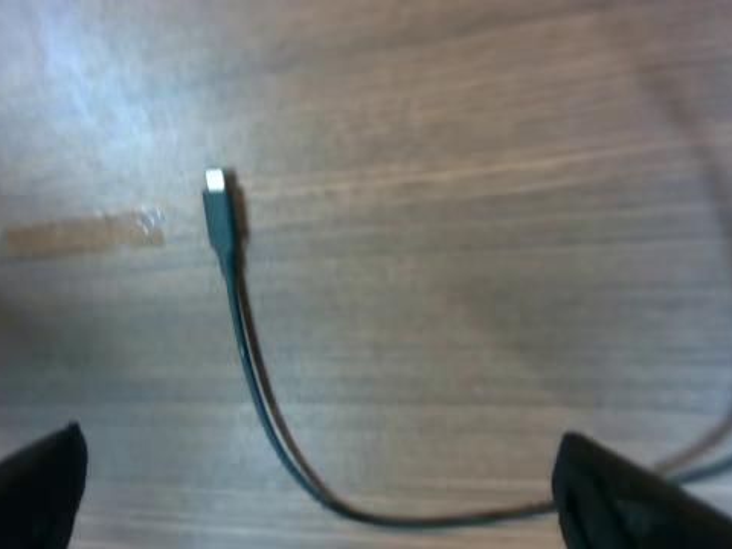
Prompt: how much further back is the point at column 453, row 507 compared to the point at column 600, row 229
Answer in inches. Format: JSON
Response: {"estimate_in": 1.6}

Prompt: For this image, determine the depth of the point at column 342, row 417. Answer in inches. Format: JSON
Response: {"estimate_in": 8.0}

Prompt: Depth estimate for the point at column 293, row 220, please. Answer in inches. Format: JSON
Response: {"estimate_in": 7.2}

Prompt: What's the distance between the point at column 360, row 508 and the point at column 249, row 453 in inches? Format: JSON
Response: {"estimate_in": 2.1}

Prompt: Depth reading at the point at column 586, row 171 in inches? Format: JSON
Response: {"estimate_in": 6.5}

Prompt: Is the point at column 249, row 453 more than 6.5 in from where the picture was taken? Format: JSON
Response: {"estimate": true}

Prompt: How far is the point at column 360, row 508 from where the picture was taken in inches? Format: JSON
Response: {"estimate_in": 8.5}

